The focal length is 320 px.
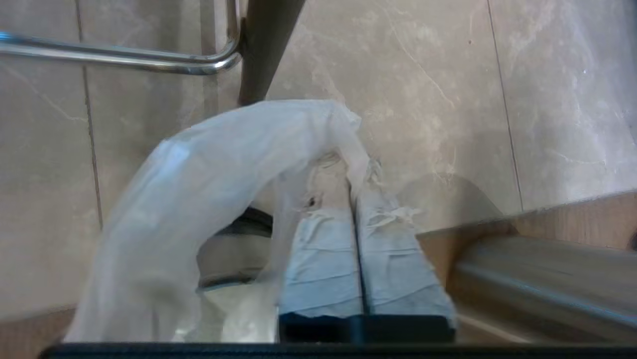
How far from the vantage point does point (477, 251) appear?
0.49 meters

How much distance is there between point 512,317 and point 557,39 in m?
0.58

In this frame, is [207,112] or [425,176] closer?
[207,112]

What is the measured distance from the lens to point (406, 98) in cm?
50.8

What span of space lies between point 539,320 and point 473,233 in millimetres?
174

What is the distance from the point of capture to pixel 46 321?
1.078ft

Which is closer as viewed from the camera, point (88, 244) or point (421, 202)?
point (88, 244)

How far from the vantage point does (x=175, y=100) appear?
0.40 m

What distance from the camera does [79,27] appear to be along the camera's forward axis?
0.37m

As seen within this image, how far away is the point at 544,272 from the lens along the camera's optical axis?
38.7 cm

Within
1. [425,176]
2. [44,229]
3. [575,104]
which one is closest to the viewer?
[44,229]

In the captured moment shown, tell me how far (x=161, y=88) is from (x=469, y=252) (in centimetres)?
49.2

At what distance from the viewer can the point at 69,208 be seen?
13.65 inches

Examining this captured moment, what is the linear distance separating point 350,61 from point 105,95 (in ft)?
1.07

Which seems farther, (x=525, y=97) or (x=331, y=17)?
(x=525, y=97)

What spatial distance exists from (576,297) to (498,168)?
260 millimetres

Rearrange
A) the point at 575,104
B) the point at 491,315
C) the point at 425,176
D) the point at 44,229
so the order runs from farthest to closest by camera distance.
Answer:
the point at 575,104, the point at 425,176, the point at 491,315, the point at 44,229

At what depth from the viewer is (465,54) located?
560 millimetres

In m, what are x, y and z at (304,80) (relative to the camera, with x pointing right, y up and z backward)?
(-0.022, 0.142, -0.454)

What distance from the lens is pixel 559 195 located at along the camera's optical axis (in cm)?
59.8

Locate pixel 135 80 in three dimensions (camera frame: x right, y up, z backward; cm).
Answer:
(-22.2, 12.1, -38.4)

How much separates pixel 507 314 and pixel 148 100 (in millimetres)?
516

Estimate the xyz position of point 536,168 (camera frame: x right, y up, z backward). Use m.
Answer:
(0.398, 0.023, -0.585)
